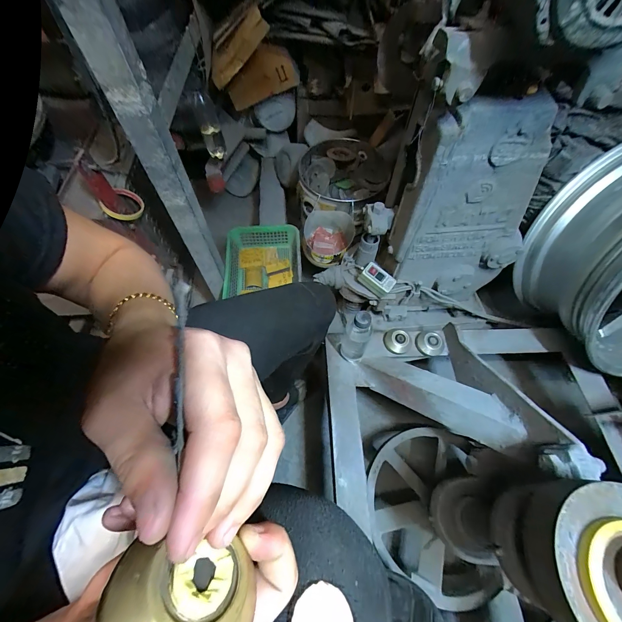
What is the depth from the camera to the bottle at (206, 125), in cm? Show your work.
Edges: (195, 90), (223, 159)
Actual size across the view: about 19.8 cm
Size in the image = sqrt((223 - 195)^2 + (159 - 90)^2) = 74 px
Focal length: about 280 px
Distance from the camera = focal length * actual size / size in the image = 280 * 19.8 / 74 = 74.9 cm
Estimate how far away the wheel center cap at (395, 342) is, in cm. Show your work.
Edges: (383, 341), (410, 341)
Actual size across the view: about 6.3 cm
Size in the image = 410 - 383 = 27 px
Distance from the camera = focal length * actual size / size in the image = 280 * 6.3 / 27 = 65.3 cm
